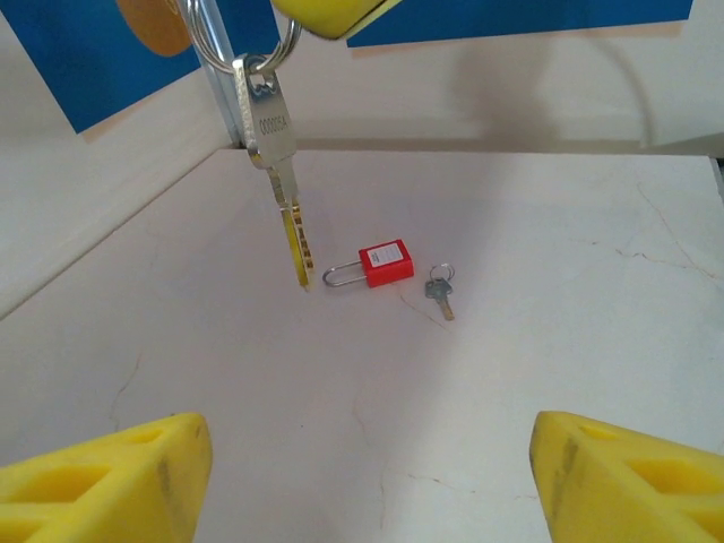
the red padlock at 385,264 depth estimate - 42 centimetres
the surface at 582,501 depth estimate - 7 centimetres
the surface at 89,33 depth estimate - 56 centimetres
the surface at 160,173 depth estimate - 67 centimetres
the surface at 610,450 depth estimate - 7 centimetres
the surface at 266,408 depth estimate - 34 centimetres
